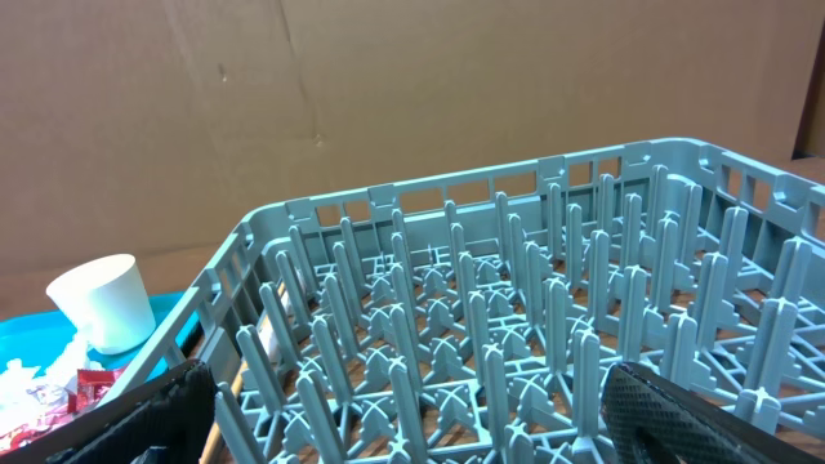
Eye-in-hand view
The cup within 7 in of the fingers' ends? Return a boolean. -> False
